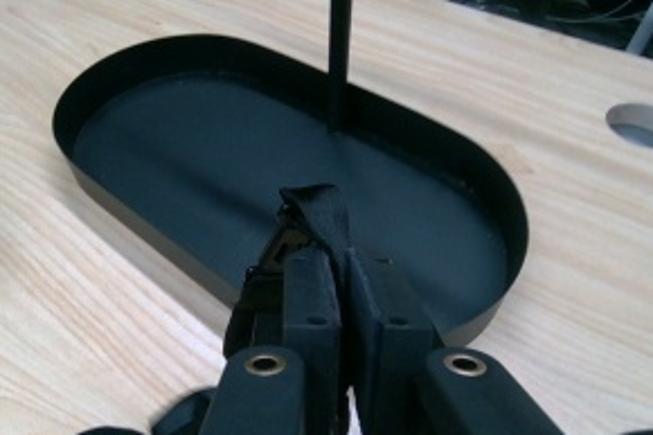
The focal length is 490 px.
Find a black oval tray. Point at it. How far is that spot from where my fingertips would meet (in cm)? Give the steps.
Where the fingertips would meet: pixel (335, 298), depth ≈ 11.2 cm
Black oval tray: pixel (190, 125), depth ≈ 32.9 cm
Forward = object depth - fingertip depth = 32.9 - 11.2 = 21.7 cm
Right of the fingertips ≈ -8.0 cm
Down from the fingertips ≈ -10.4 cm
Straight-line distance = √(forward² + right² + down²) = √(21.7² + (-8.0)² + (-10.4)²) = 25.4 cm
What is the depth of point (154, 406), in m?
0.214
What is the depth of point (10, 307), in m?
0.247
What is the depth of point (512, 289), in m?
0.246
